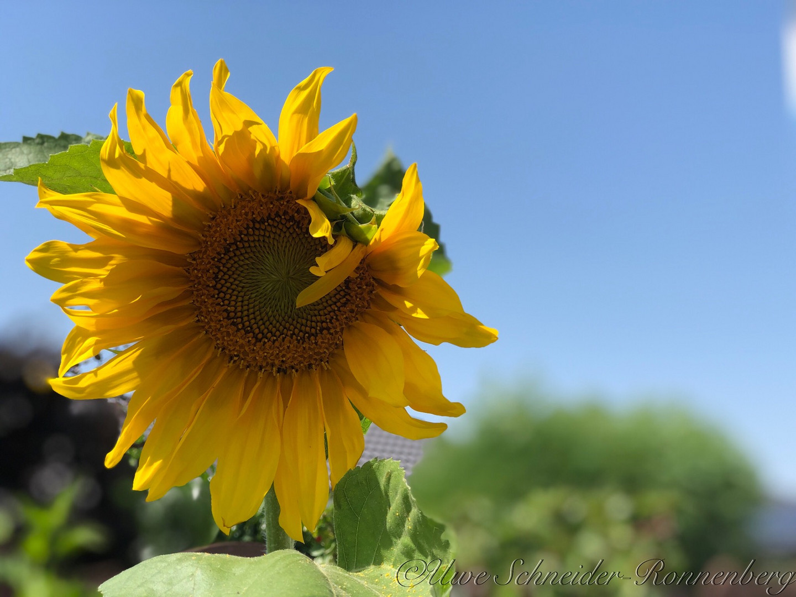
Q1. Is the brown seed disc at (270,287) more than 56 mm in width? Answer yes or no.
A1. yes

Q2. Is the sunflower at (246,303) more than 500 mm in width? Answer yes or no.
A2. no

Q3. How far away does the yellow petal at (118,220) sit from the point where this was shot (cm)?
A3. The yellow petal at (118,220) sits about 37.8 cm away.

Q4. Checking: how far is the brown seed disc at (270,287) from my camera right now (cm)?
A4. I'd say 41.2 cm.

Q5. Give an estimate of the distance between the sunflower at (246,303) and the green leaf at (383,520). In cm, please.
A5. Close to 12.1 cm.

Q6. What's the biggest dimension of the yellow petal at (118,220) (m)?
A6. It's 0.072 m long.

